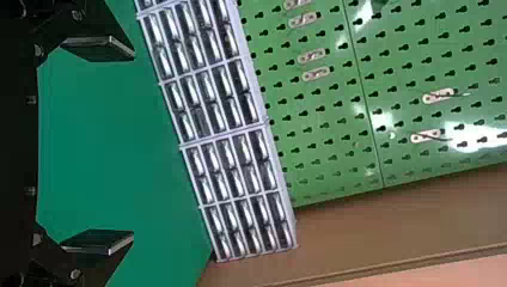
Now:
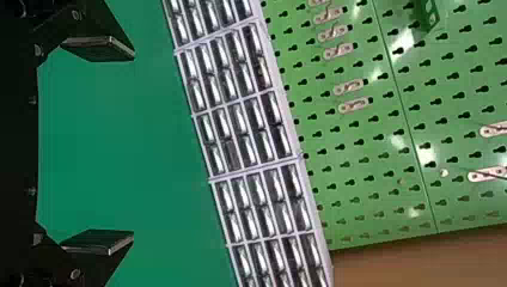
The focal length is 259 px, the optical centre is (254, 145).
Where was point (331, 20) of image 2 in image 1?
out of view
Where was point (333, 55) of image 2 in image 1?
[297, 24]
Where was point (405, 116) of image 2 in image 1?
[362, 84]
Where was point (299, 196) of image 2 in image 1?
[265, 159]
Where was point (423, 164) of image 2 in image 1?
[375, 128]
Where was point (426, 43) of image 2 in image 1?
[382, 15]
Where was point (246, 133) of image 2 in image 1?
[215, 100]
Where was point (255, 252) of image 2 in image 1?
[226, 211]
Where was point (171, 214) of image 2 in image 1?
[145, 179]
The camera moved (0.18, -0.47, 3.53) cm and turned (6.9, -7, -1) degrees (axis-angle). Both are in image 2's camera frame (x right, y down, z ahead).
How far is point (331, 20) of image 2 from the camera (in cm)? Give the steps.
Match in image 1: out of view, so can't triangulate
Estimated depth ≈ 68.5 cm
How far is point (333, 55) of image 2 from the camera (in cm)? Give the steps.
Match in image 1: (297, 24)
Lens distortion: small
Corrected for the turn = (297, 24) rotated by (-6.9, 7, 1) degrees = (329, 58)
Disparity in x = 329 - 333 = -4 px, too small to triangulate
Estimated depth ≈ 69.0 cm
